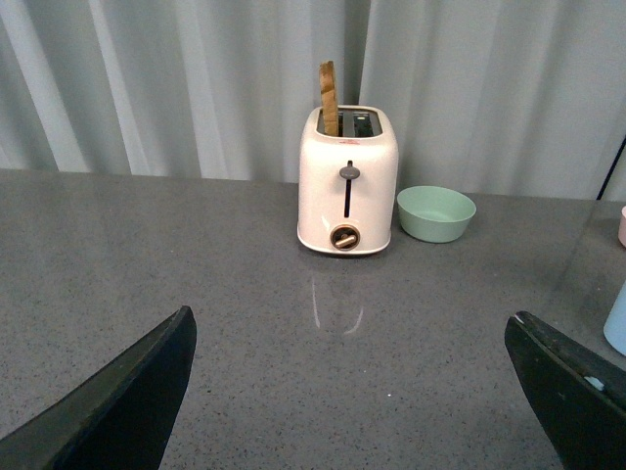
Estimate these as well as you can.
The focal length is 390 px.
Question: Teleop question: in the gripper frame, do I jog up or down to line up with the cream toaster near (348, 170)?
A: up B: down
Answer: B

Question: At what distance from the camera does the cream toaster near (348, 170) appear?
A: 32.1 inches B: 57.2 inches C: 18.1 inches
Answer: C

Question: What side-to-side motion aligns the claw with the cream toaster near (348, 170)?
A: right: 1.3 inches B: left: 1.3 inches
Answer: A

